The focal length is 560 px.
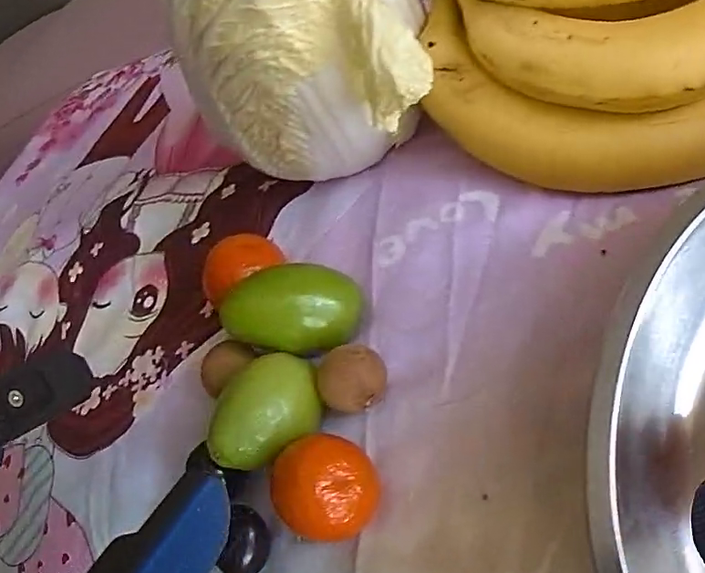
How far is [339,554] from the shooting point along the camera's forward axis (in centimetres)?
18.2

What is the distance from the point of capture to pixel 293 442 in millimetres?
191

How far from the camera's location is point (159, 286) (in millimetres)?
301

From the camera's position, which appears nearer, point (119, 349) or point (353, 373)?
point (353, 373)

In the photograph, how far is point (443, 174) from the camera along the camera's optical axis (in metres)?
0.25

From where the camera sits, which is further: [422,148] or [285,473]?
[422,148]

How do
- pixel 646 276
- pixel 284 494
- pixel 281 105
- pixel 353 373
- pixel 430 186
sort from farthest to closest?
pixel 430 186, pixel 281 105, pixel 353 373, pixel 284 494, pixel 646 276

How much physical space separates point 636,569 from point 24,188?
547mm

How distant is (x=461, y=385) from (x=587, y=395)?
0.05 meters

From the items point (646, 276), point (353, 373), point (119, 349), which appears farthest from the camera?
point (119, 349)

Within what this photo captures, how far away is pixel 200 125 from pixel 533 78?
0.857 feet

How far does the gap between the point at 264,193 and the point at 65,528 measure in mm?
209

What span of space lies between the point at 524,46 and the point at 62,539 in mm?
312

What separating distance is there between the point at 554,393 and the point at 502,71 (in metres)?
0.12

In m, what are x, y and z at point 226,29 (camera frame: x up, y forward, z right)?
(0.094, 0.190, -0.050)

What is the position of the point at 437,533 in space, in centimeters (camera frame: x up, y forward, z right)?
(-8.2, 17.2, 2.6)

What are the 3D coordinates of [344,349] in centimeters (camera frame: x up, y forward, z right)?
(-2.3, 20.4, -0.3)

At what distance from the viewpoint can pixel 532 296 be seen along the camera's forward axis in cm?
20.3

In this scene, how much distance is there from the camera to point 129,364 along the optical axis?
28.4 cm

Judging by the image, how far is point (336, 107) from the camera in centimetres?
22.2

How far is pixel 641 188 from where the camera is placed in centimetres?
20.7

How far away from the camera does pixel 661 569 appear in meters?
0.12

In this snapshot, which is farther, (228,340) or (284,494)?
(228,340)
